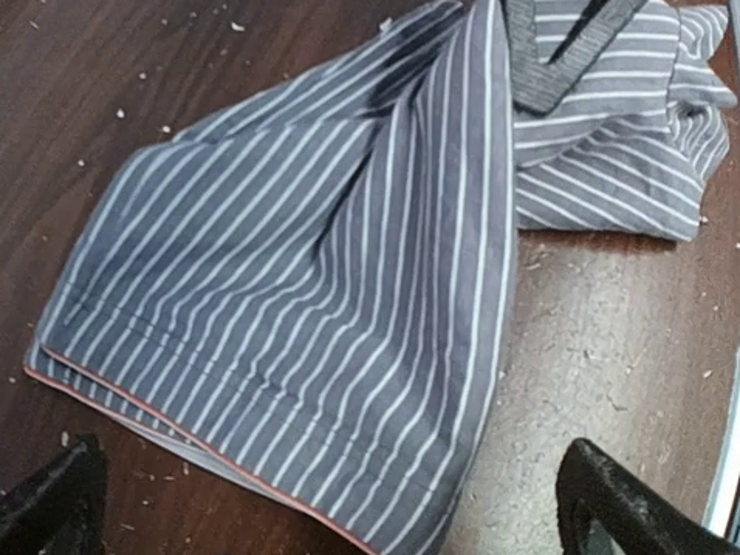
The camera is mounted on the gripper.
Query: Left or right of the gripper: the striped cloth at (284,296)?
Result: left
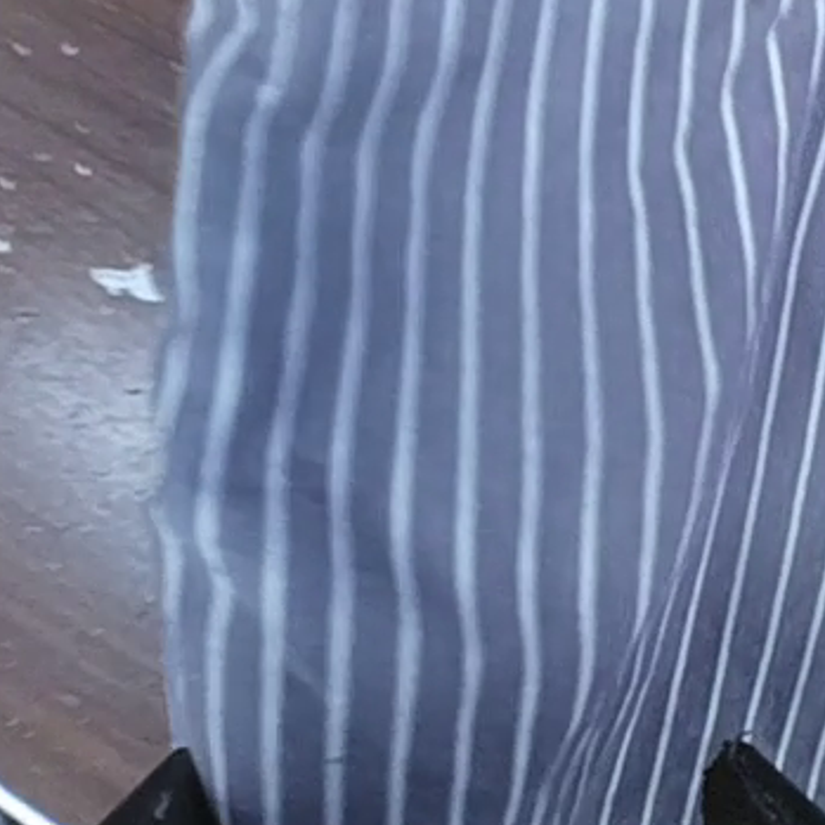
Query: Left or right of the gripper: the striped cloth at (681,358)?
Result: right
